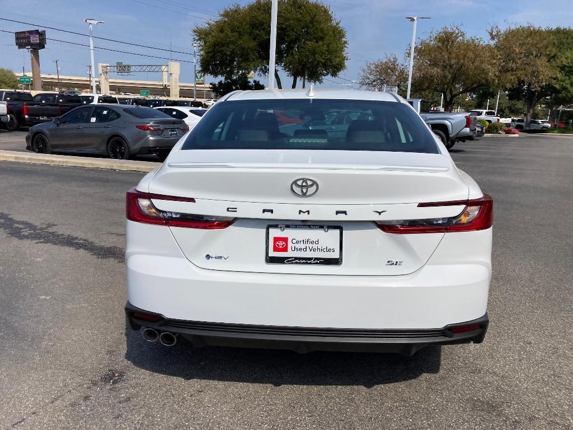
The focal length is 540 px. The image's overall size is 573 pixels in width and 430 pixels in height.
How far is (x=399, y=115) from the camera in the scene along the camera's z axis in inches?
148

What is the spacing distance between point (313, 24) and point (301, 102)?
36.2 m

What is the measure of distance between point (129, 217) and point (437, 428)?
1.92 metres

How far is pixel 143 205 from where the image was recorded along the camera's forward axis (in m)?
2.79

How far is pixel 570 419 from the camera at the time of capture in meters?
2.78

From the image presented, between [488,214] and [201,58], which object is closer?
[488,214]

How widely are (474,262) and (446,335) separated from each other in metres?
0.39

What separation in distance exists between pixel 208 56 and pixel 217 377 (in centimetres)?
3798

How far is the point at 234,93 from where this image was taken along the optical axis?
4305 millimetres

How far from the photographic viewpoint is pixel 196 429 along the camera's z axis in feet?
8.75

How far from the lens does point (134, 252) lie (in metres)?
2.83

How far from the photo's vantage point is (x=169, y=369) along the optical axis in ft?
10.7

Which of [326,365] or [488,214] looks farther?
[326,365]

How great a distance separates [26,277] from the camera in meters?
4.92

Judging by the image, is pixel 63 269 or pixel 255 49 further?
pixel 255 49

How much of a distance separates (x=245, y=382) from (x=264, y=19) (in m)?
37.2

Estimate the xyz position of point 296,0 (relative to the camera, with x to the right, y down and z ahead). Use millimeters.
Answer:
(732, -15176, 37906)

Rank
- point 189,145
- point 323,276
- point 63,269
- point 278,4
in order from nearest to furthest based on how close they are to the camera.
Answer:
point 323,276 < point 189,145 < point 63,269 < point 278,4

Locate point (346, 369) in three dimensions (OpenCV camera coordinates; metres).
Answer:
(0.37, 0.95, 3.28)

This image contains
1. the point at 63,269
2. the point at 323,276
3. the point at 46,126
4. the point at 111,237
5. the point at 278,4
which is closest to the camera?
the point at 323,276

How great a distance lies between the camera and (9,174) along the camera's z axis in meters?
11.1

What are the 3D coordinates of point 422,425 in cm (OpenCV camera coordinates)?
(69, 107, 272)

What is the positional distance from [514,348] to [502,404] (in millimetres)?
781
